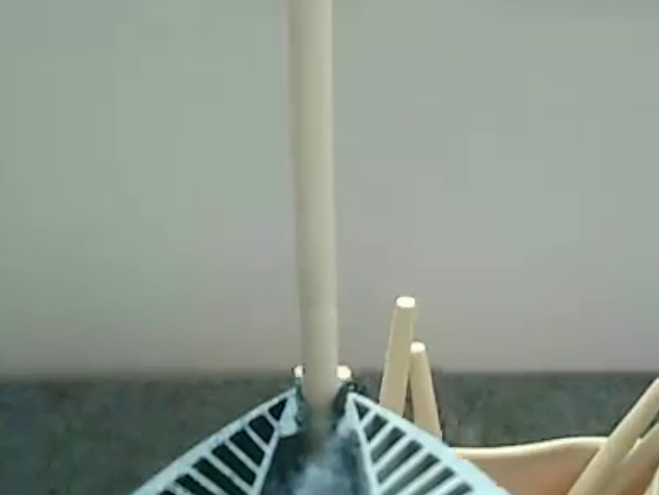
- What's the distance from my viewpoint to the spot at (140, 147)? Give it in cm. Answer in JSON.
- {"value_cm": 30.3}
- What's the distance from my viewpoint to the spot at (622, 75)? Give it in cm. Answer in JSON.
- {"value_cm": 30.2}
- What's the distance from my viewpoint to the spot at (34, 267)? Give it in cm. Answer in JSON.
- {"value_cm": 33.6}
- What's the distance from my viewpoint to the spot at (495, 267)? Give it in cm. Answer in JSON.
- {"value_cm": 36.8}
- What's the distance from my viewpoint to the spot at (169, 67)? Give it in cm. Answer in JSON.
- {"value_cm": 28.2}
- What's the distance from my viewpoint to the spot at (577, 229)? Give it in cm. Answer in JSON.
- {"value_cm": 35.7}
